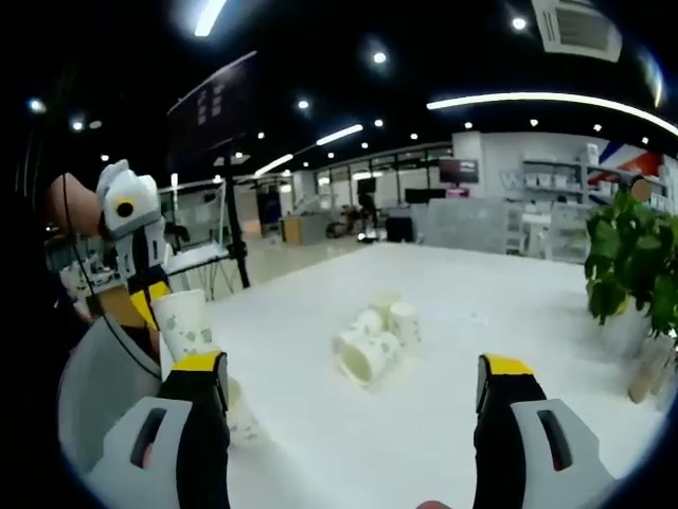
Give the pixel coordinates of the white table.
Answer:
(445,424)

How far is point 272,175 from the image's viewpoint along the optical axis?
5.779 m

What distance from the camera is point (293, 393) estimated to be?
0.293 metres

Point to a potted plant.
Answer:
[630,265]

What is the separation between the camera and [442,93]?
2.685m

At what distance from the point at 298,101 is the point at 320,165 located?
9.857 feet

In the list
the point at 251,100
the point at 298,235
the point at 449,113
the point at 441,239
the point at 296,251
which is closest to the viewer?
the point at 251,100

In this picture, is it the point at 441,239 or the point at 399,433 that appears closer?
the point at 399,433

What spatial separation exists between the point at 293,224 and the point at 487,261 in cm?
521.6

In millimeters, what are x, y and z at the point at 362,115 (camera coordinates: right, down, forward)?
(250, -2750, 3691)

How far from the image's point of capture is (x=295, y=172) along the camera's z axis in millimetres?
5744

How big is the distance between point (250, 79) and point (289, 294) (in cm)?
77.3

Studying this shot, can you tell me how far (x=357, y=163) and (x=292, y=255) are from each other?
3080 millimetres

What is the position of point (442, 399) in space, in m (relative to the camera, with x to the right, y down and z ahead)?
(0.130, 0.198, 0.251)

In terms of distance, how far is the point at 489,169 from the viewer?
3.990 meters

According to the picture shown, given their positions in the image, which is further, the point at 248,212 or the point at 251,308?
the point at 248,212

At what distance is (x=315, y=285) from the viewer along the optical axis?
0.747m

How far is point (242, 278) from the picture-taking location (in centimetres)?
88.6

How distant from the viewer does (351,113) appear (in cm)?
363.7
